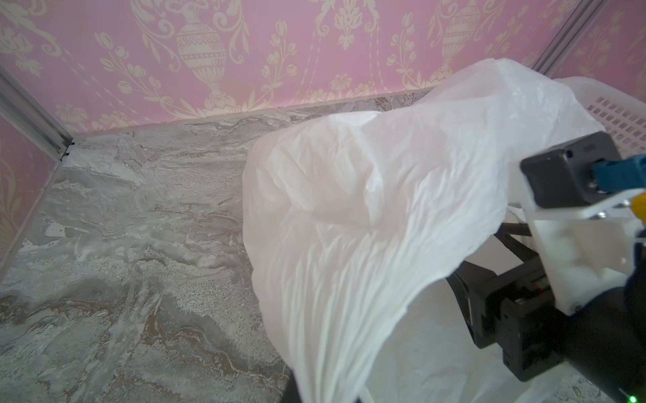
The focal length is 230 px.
need distance pixel (404, 69) to pixel (156, 305)
Give it in centimetres.
Answer:
64.2 cm
Which is nearer in depth, pixel (491, 31) or pixel (334, 40)?
Answer:
Pixel (334, 40)
Pixel (433, 60) is further than pixel (192, 259) by how much, in centimetres?
Answer:
24.2 cm
depth from camera for pixel (404, 69)
Give it in centimetres.
Answer:
55.2 cm
what depth is pixel (85, 264) at
Give it in centimetres.
Answer:
30.3 cm
Distance of pixel (433, 60) relative to pixel (491, 31), in centimetres?
Answer:
14.1 cm
Work out how far pixel (156, 305) is from the camera's viewpoint. Give it in centimetres.
Answer:
27.7 cm
